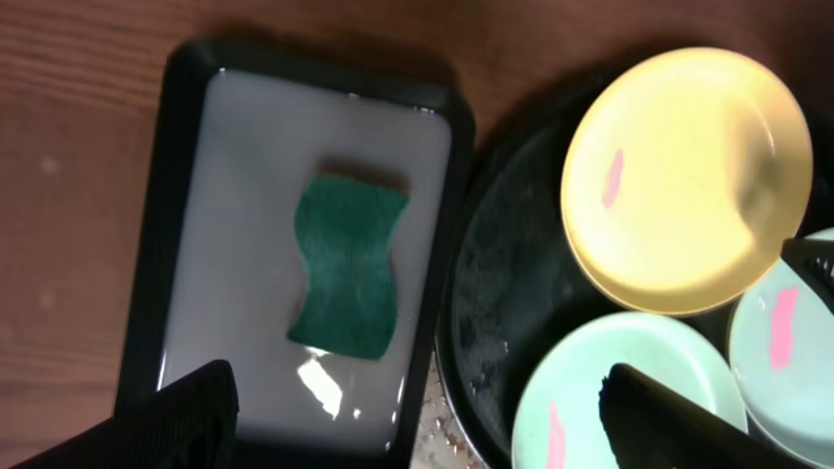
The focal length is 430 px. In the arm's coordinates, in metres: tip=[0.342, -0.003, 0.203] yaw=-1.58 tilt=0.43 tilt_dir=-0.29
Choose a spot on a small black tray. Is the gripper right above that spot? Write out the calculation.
Small black tray: pixel (523, 297)
Where the gripper would land: (383, 273)
Error right in the picture ≈ 0.105 m
Error up in the picture ≈ -0.023 m
Picture right, in the arm's axes = (cos(yaw), sin(yaw)) = (cos(-1.58), sin(-1.58)) = (-0.009, -1.000)
Picture up, in the arm's axes = (-sin(yaw), cos(yaw)) = (1.000, -0.009)
Move = error right × picture right + error up × picture up = 0.105 × (-0.009, -1.000) + (-0.023) × (1.000, -0.009) = (-0.024, -0.105) m
New position = tip + move = (0.342, -0.003) + (-0.024, -0.105) = (0.318, -0.108) m
Distance to move = √((-0.024)² + (-0.105)²) = 0.108 m
Lined up (within 0.02 m)? 0.108 ≥ 0.02, so no
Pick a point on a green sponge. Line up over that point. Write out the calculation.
Green sponge: pixel (348, 209)
Where the gripper would land: (383, 273)
Error right in the picture ≈ -0.022 m
Error up in the picture ≈ 0.041 m
Picture right, in the arm's axes = (cos(yaw), sin(yaw)) = (cos(-1.58), sin(-1.58)) = (-0.009, -1.000)
Picture up, in the arm's axes = (-sin(yaw), cos(yaw)) = (1.000, -0.009)
Move = error right × picture right + error up × picture up = -0.022 × (-0.009, -1.000) + 0.041 × (1.000, -0.009) = (0.041, 0.022) m
New position = tip + move = (0.342, -0.003) + (0.041, 0.022) = (0.383, 0.019) m
Distance to move = √(0.041² + 0.022²) = 0.047 m
Already lined up (within 0.02 m)? 0.047 ≥ 0.02, so no
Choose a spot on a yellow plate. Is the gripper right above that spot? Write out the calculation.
Yellow plate: pixel (691, 162)
Where the gripper would land: (383, 273)
Error right in the picture ≈ 0.229 m
Error up in the picture ≈ 0.079 m
Picture right, in the arm's axes = (cos(yaw), sin(yaw)) = (cos(-1.58), sin(-1.58)) = (-0.009, -1.000)
Picture up, in the arm's axes = (-sin(yaw), cos(yaw)) = (1.000, -0.009)
Move = error right × picture right + error up × picture up = 0.229 × (-0.009, -1.000) + 0.079 × (1.000, -0.009) = (0.077, -0.230) m
New position = tip + move = (0.342, -0.003) + (0.077, -0.230) = (0.419, -0.233) m
Distance to move = √(0.077² + (-0.230)²) = 0.243 m
Lined up (within 0.02 m)? 0.243 ≥ 0.02, so no
